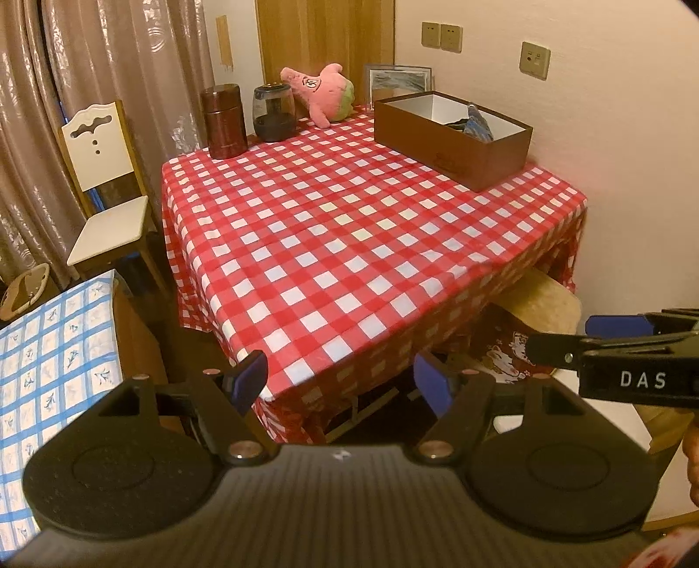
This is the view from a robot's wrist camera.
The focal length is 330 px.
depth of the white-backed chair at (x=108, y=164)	1.19 m
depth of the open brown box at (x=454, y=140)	0.61 m
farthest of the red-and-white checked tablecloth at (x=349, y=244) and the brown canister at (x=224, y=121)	The brown canister
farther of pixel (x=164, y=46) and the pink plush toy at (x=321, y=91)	Pixel (x=164, y=46)
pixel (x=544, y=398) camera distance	0.08 m
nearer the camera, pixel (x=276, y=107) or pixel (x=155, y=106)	Pixel (x=276, y=107)
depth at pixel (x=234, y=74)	1.03 m
